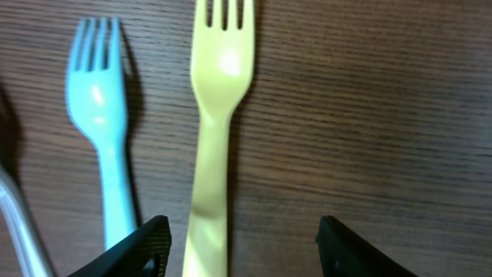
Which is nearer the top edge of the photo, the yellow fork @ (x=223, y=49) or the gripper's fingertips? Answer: the yellow fork @ (x=223, y=49)
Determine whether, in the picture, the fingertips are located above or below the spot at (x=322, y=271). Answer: above
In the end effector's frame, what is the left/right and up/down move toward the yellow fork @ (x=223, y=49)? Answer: left 0.008 meters; up 0.060 meters
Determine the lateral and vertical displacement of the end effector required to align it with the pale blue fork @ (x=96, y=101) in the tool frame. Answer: left 0.062 meters; up 0.041 meters
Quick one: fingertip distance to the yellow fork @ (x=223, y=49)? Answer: 0.071 meters
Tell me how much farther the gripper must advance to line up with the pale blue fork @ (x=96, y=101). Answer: 0.030 meters
